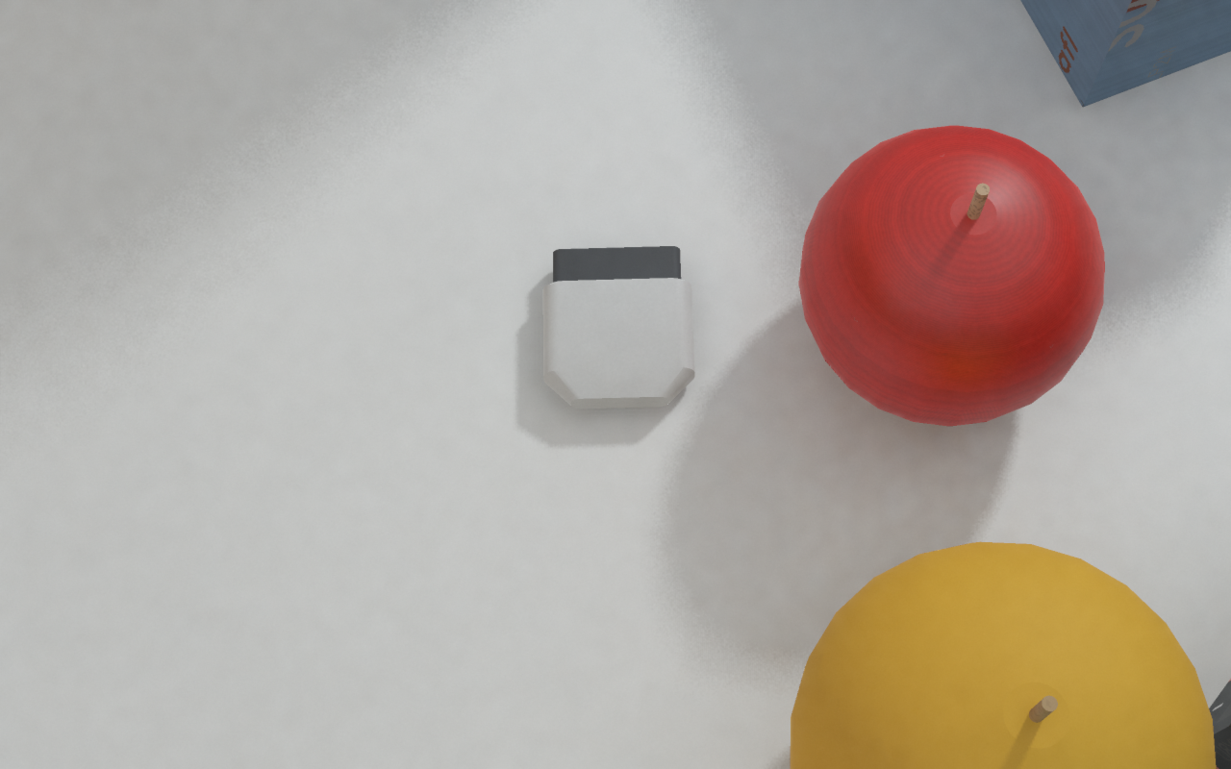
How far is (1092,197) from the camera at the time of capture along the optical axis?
15.41 inches

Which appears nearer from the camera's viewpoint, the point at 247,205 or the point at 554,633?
the point at 554,633

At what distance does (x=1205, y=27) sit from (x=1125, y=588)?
14.7 centimetres

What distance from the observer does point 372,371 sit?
38.0cm

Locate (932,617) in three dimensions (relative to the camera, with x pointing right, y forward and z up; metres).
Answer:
(0.054, 0.293, -0.040)

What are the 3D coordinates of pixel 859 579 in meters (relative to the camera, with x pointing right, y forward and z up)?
(0.051, 0.361, -0.041)

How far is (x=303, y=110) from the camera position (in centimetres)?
40.4

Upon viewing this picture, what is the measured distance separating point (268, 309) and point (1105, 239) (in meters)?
0.189

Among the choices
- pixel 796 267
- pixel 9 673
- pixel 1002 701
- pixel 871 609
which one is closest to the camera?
pixel 1002 701

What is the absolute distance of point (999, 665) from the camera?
0.934 ft

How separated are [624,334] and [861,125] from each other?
3.12 inches

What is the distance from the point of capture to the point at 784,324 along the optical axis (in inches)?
15.03

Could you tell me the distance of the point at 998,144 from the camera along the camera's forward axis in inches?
13.32

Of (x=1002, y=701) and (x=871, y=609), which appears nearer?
(x=1002, y=701)

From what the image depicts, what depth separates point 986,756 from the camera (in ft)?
0.917

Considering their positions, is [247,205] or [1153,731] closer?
[1153,731]

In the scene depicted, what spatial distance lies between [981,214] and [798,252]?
0.067 meters

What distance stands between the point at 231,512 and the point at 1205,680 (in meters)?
0.207

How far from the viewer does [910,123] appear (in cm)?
39.9

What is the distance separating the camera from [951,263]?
0.325 metres

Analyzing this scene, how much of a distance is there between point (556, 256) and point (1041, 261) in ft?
0.355

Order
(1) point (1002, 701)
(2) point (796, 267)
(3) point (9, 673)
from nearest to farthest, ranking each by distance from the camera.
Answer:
1. (1) point (1002, 701)
2. (3) point (9, 673)
3. (2) point (796, 267)

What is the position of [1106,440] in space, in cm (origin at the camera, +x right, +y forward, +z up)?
(10.6, 37.0, -1.2)
